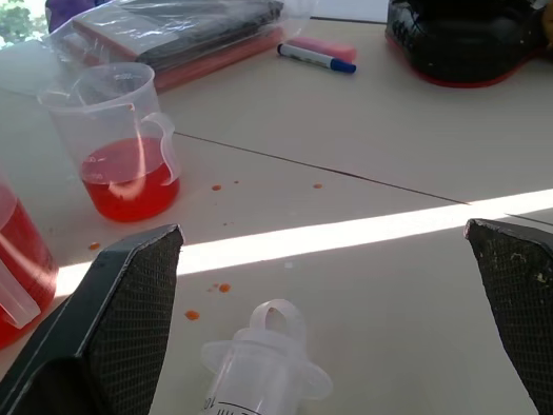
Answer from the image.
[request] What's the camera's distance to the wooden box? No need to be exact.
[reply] I don't see any wooden box in this image.
